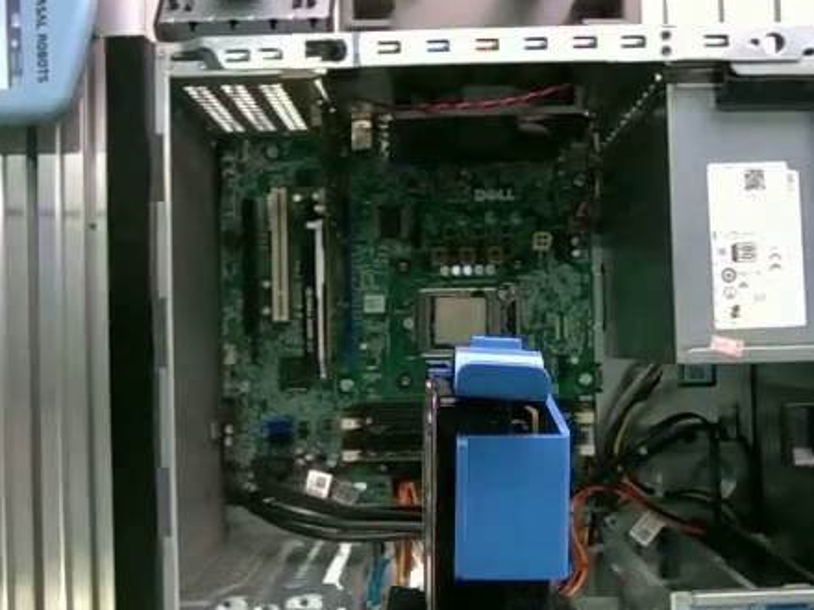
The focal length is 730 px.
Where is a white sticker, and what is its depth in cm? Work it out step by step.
Location: (755, 198)
Edge pixels: (753, 163), (760, 328)
Span in the image = √((760 − 753)² + (328 − 163)²) = 165 px
Actual span ≈ 7.7 cm
Depth = focal length × actual span / span in the image = 730 × 7.7 / 165 = 34.1 cm
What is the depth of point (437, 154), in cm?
41.4
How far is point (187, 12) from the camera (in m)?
0.367
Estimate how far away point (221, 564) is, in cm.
41.5
